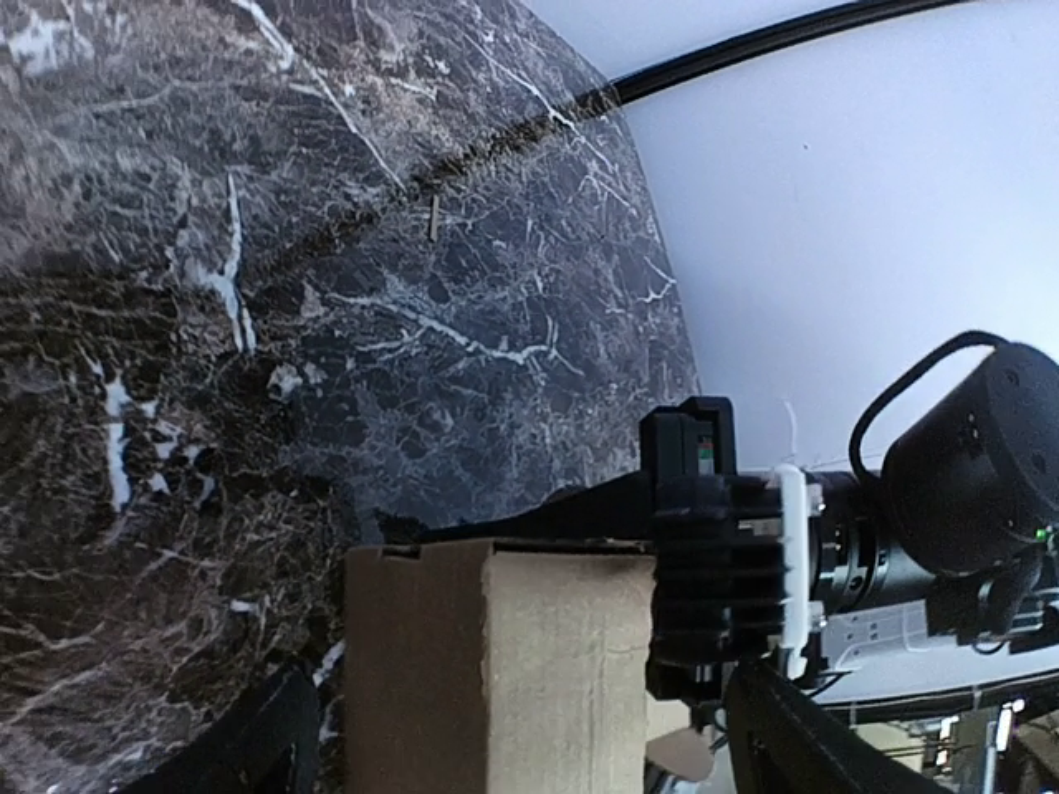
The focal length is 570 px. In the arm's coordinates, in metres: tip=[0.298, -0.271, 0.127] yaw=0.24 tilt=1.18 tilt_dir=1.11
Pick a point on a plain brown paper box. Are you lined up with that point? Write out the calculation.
Plain brown paper box: pixel (498, 654)
Where the gripper would land if it went straight down: (216, 645)
Error right in the image ≈ 0.021 m
Error up in the image ≈ 0.007 m
Image right, in the arm's axes = (cos(yaw), sin(yaw)) = (cos(0.24), sin(0.24)) = (0.971, 0.238)
Image up, in the arm's axes = (-sin(yaw), cos(yaw)) = (-0.238, 0.971)
Move = error right × image right + error up × image up = 0.021 × (0.971, 0.238) + 0.007 × (-0.238, 0.971) = (0.019, 0.012) m
New position = tip + move = (0.298, -0.271) + (0.019, 0.012) = (0.317, -0.259) m
Distance to move = √(0.019² + 0.012²) = 0.022 m
Lined up (within 0.02 m)? 0.022 ≥ 0.02, so no
